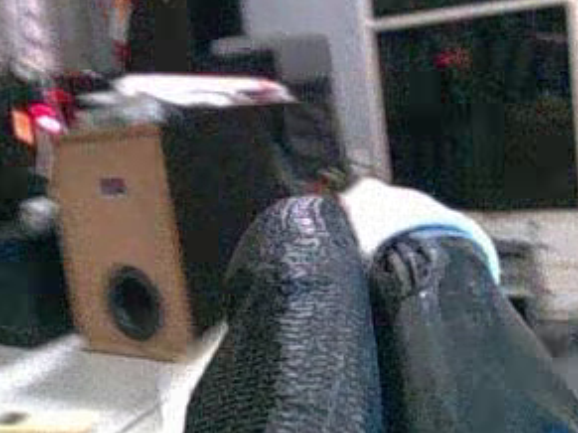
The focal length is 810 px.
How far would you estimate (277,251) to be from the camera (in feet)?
0.266

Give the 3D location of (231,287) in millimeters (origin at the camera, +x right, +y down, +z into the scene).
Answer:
(-6, 7, 83)

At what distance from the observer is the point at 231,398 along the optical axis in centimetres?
6.5

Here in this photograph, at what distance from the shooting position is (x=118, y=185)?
104.8cm

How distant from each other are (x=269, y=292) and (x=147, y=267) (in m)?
0.990

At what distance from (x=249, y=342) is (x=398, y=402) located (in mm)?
13

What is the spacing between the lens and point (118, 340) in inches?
43.13

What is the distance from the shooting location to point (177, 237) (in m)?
1.014

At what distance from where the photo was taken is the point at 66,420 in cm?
91.7

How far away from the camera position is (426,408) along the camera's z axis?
2.55 inches

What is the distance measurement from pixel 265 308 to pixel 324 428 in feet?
0.051

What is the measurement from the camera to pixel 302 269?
0.255 feet

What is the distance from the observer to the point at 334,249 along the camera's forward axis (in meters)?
0.082

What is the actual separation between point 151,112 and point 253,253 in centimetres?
96.6

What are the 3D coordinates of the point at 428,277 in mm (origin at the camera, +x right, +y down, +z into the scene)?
(13, 6, 79)

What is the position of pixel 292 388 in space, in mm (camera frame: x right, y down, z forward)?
(0, 13, 63)
